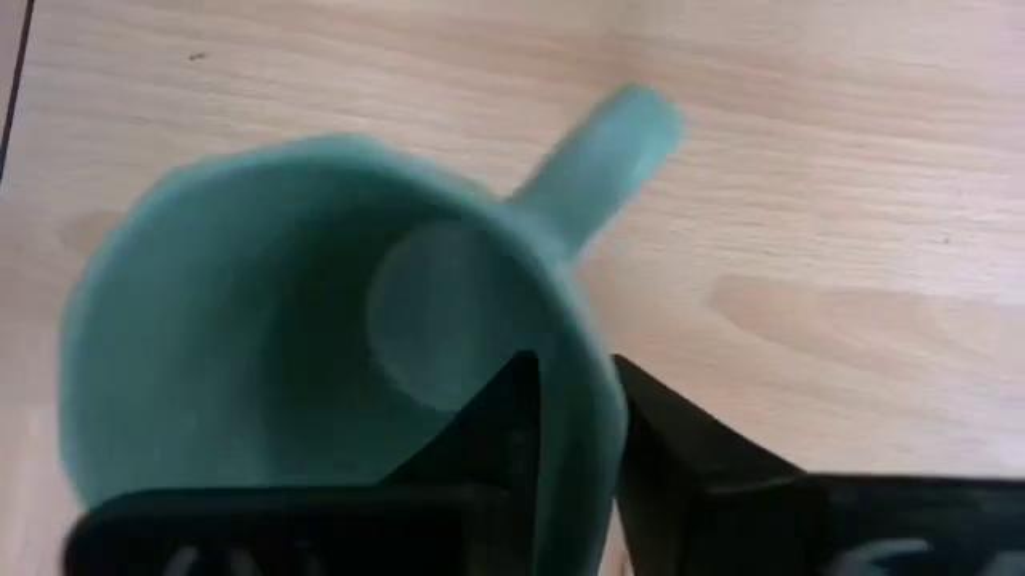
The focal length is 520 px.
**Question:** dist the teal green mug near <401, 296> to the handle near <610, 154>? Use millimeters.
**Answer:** 89 mm

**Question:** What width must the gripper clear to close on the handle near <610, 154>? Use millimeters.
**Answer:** 32 mm

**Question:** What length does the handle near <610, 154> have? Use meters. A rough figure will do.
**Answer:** 0.07 m

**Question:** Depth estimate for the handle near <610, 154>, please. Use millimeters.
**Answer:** 185 mm

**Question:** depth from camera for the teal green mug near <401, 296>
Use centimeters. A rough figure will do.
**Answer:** 17 cm

